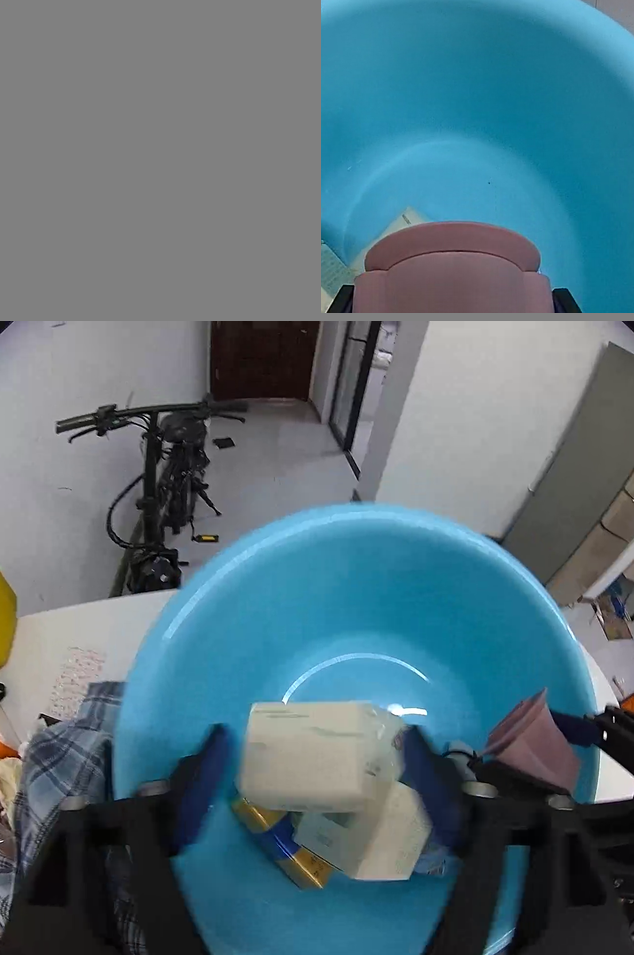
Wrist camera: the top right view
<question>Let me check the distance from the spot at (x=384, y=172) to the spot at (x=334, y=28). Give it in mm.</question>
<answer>It's about 111 mm.</answer>
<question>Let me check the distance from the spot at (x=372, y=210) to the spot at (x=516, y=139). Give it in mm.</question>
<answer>It's about 112 mm.</answer>
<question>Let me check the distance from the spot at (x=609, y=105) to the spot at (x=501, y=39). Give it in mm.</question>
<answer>It's about 65 mm.</answer>
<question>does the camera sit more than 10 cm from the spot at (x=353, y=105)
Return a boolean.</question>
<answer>true</answer>
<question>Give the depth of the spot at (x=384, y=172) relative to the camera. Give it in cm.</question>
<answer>Somewhere near 25.3 cm.</answer>
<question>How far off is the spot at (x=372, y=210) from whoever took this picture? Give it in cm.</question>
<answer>24.1 cm from the camera.</answer>
